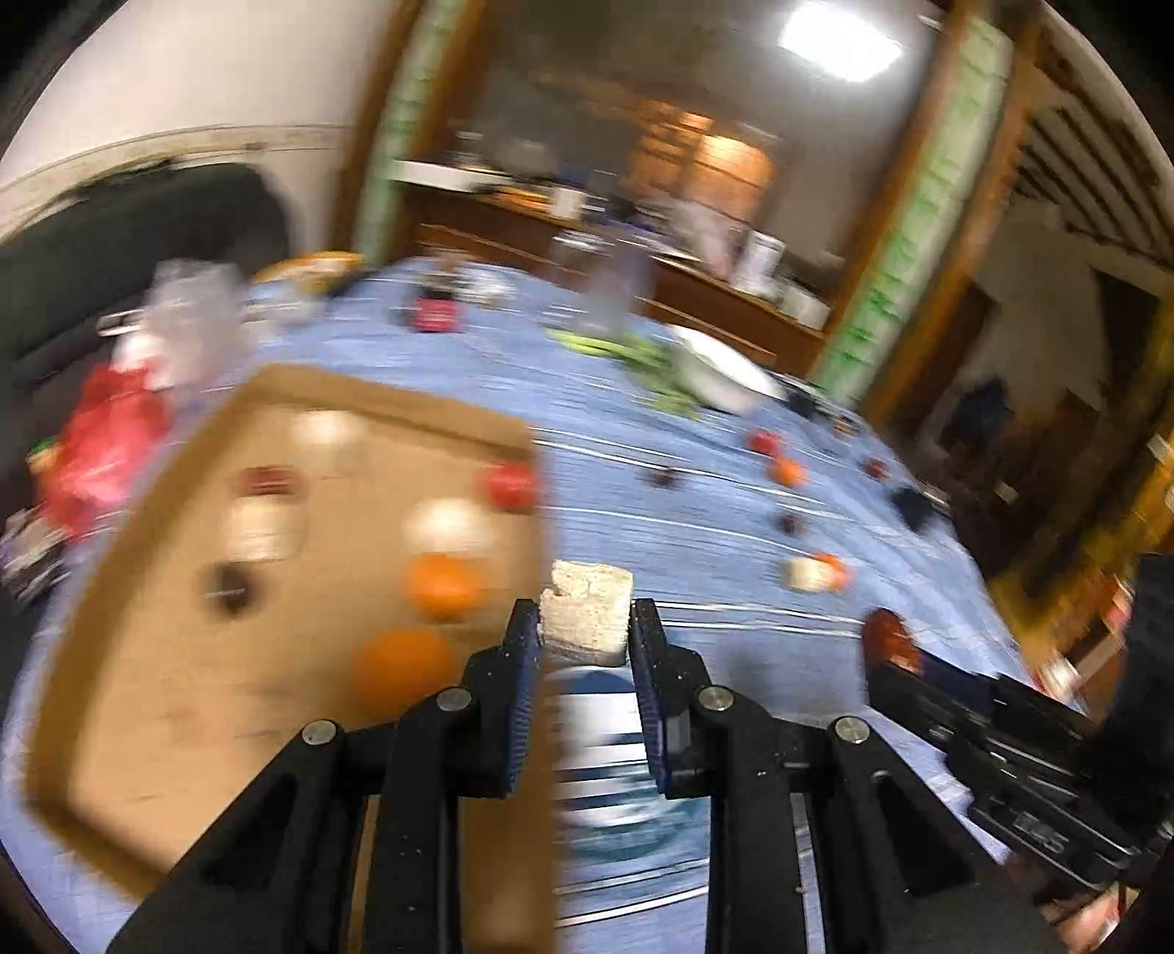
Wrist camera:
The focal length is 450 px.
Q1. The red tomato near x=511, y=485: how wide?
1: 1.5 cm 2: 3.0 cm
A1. 2

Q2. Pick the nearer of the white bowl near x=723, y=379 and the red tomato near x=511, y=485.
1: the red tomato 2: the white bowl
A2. 1

